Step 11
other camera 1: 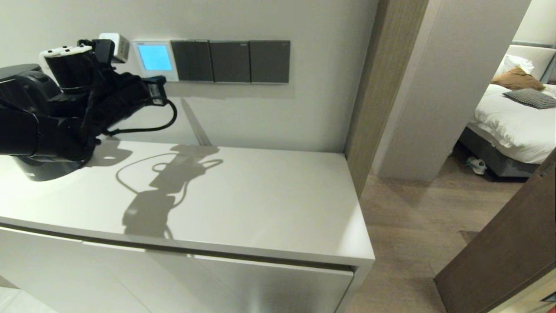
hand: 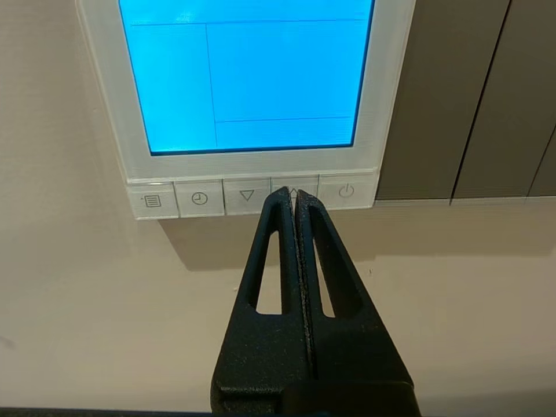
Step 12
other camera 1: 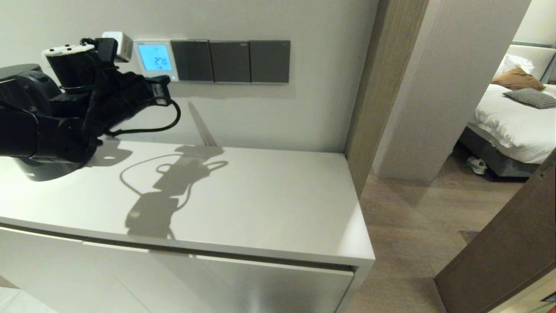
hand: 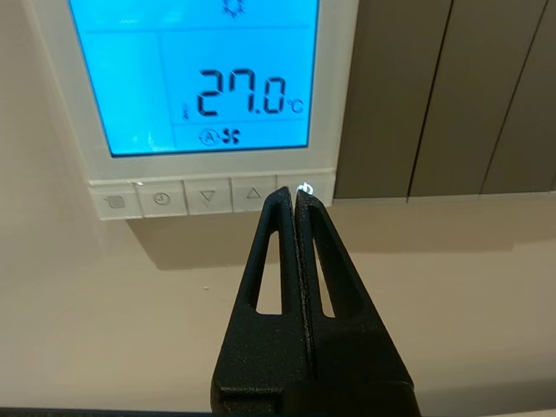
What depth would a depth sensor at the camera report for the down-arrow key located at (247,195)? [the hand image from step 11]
5.2 inches

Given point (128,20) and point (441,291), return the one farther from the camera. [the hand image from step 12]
Point (441,291)

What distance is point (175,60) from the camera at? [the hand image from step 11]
4.0 inches

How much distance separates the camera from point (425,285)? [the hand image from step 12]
8.2 inches

